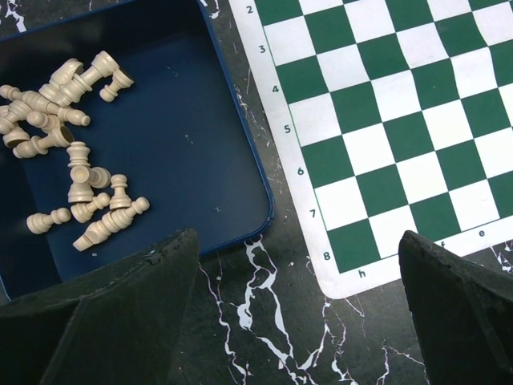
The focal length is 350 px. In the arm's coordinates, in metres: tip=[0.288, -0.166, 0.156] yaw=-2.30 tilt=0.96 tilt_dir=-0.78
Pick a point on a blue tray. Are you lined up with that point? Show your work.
Blue tray: at (166, 136)
Where the gripper would land, going straight down: (289, 231)
Offset right in the image: about -0.102 m
Offset up in the image: about 0.078 m
Image right, in the arm's axes = (cos(yaw), sin(yaw)) = (cos(-2.30), sin(-2.30)) = (-0.666, -0.746)
Image up, in the arm's axes = (-sin(yaw), cos(yaw)) = (0.746, -0.666)
Move = offset right * image right + offset up * image up = -0.102 * (-0.666, -0.746) + 0.078 * (0.746, -0.666) = (0.126, 0.024) m
New position = tip + move = (0.288, -0.166) + (0.126, 0.024) = (0.414, -0.142) m
Distance to move = sqrt(0.126^2 + 0.024^2) = 0.128 m
Lined up (within 0.02 m)? 0.128 >= 0.02, so no
